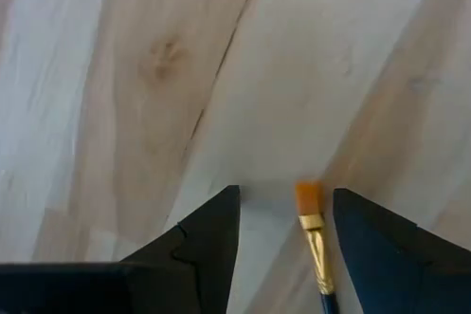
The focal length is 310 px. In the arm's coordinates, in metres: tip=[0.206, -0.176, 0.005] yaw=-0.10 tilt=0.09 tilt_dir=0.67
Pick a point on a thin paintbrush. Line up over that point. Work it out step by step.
Thin paintbrush: pixel (312, 233)
Spot straight below the gripper: (286, 196)
Error right in the picture: about 0.008 m
Error up in the picture: about -0.013 m
Picture right, in the arm's axes = (cos(yaw), sin(yaw)) = (cos(-0.10), sin(-0.10)) = (0.995, -0.100)
Picture up, in the arm's axes = (-sin(yaw), cos(yaw)) = (0.100, 0.995)
Move = error right * picture right + error up * picture up = 0.008 * (0.995, -0.100) + (-0.013) * (0.100, 0.995) = (0.007, -0.014) m
New position = tip + move = (0.206, -0.176) + (0.007, -0.014) = (0.213, -0.190) m
Distance to move = sqrt(0.007^2 + (-0.014)^2) = 0.016 m
Already lined up (within 0.02 m)? 0.016 < 0.02, so yes
